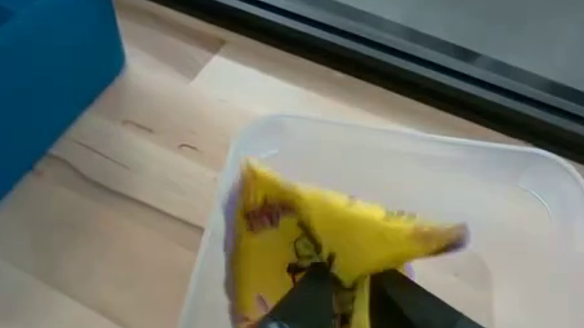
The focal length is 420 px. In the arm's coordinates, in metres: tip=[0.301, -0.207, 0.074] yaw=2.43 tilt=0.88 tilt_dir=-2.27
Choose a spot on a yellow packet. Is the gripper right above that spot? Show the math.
Yellow packet: pixel (307, 229)
Going straight down, the gripper lands at: (361, 284)
Offset right in the image ≈ -0.013 m
Offset up in the image ≈ 0.009 m
Image right, in the arm's axes = (cos(yaw), sin(yaw)) = (cos(2.43), sin(2.43)) = (-0.757, 0.653)
Image up, in the arm's axes = (-sin(yaw), cos(yaw)) = (-0.653, -0.757)
Move = offset right × image right + offset up × image up = -0.013 × (-0.757, 0.653) + 0.009 × (-0.653, -0.757) = (0.004, -0.015) m
New position = tip + move = (0.301, -0.207) + (0.004, -0.015) = (0.305, -0.222) m
Length of the move = √(0.004² + (-0.015)²) = 0.016 m
Lined up (within 0.02 m)? 0.016 < 0.02, so yes
